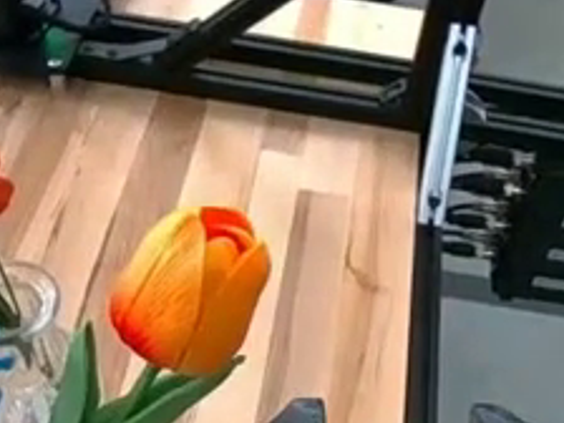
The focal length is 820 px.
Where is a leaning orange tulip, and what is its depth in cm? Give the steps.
Pixel: (192, 285)
Endpoints: (158, 365), (219, 208)
Size in pixels = √((219 − 158)² + (365 − 208)²) = 168 px
True size ≈ 4.1 cm
Depth = focal length × true size ÷ size in pixels = 820 × 4.1 ÷ 168 = 20.0 cm
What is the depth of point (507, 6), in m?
2.50
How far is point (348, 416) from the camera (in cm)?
53.5
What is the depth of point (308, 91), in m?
0.71
